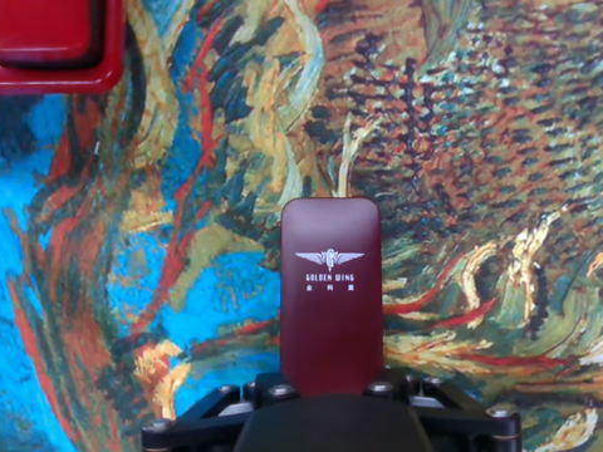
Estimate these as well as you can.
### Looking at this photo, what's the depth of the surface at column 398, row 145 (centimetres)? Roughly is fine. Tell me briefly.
Somewhere near 29 centimetres.

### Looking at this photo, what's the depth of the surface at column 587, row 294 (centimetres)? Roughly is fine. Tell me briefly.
Somewhere near 28 centimetres.

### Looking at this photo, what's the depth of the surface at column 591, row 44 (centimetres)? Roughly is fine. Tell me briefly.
Somewhere near 28 centimetres.

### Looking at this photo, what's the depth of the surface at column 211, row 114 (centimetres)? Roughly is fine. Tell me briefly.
Somewhere near 29 centimetres.

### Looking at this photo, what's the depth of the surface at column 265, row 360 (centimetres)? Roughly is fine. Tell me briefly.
Somewhere near 29 centimetres.

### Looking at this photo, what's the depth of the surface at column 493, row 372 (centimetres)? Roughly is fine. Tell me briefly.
Somewhere near 29 centimetres.

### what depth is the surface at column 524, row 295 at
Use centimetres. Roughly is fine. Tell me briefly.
Looks like 29 centimetres.

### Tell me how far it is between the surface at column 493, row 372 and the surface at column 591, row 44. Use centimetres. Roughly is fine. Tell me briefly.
About 18 centimetres, straight-line.

